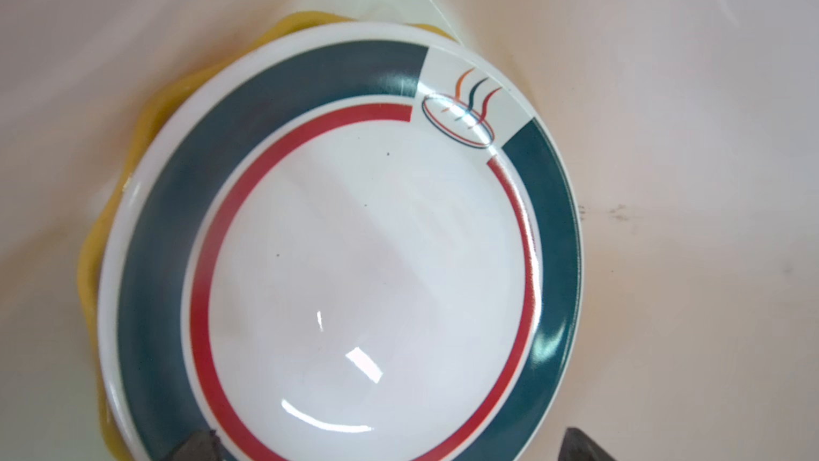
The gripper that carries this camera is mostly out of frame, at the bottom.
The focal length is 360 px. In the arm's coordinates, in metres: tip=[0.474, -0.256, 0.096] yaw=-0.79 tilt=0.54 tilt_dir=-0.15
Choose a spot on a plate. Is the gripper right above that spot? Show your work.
Plate: at (339, 290)
Where the gripper would land: (325, 361)
Offset right in the picture ≈ 0.006 m
Offset up in the picture ≈ 0.025 m
Picture right, in the arm's axes = (cos(yaw), sin(yaw)) = (cos(-0.79), sin(-0.79)) = (0.704, -0.710)
Picture up, in the arm's axes = (-sin(yaw), cos(yaw)) = (0.710, 0.704)
Move = offset right · picture right + offset up · picture up = 0.006 · (0.704, -0.710) + 0.025 · (0.710, 0.704) = (0.022, 0.013) m
Target = tip + move = (0.474, -0.256) + (0.022, 0.013) = (0.496, -0.243) m
Length of the move = √(0.022² + 0.013²) = 0.026 m
Lined up (within 0.02 m)? 0.026 ≥ 0.02, so no
